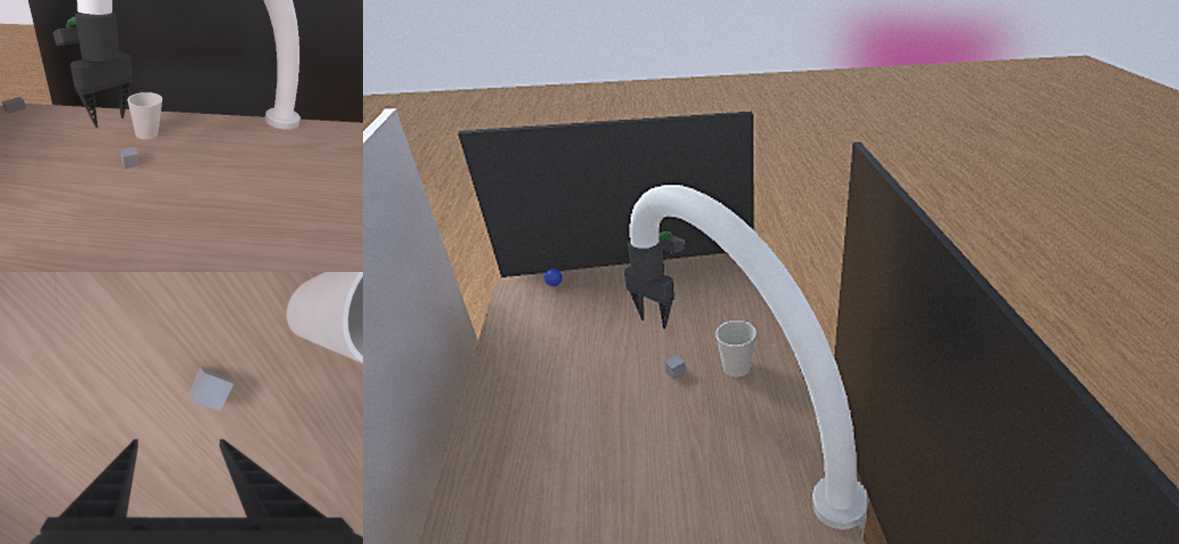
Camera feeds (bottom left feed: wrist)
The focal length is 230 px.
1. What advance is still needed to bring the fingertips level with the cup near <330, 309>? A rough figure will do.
The cup near <330, 309>: 3 cm.
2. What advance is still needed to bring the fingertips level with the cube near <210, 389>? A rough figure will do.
The cube near <210, 389>: 8 cm.
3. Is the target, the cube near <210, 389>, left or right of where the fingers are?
Pretty sure it's right.
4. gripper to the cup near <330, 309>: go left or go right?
I'm going with right.
